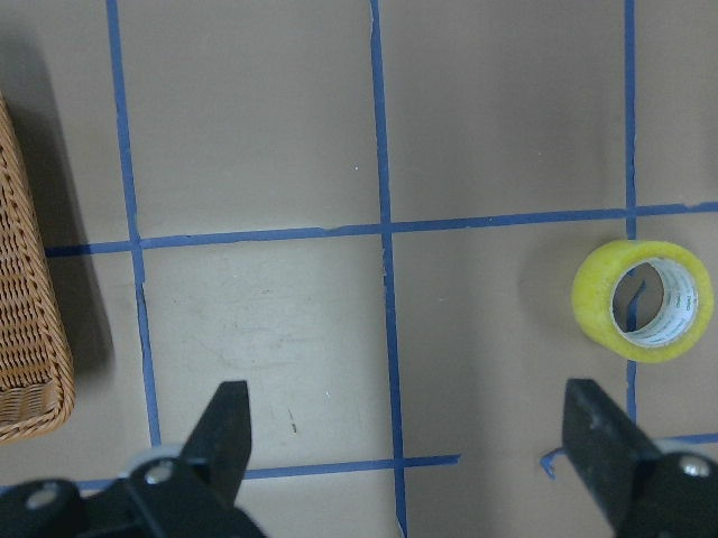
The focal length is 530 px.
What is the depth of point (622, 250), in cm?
47.9
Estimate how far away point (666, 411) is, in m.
0.54
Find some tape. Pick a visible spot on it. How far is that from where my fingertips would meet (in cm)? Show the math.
Where the fingertips would meet: at (405, 394), depth ≈ 15.9 cm
Tape: at (679, 324), depth ≈ 48.8 cm
Ahead = object depth − fingertip depth = 48.8 − 15.9 = 32.9 cm
Right of the fingertips ≈ 27.9 cm
Down from the fingertips ≈ 1.5 cm
Distance = √(ahead² + right² + down²) = √(32.9² + 27.9² + 1.5²) = 43.2 cm
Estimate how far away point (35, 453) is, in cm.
51.5
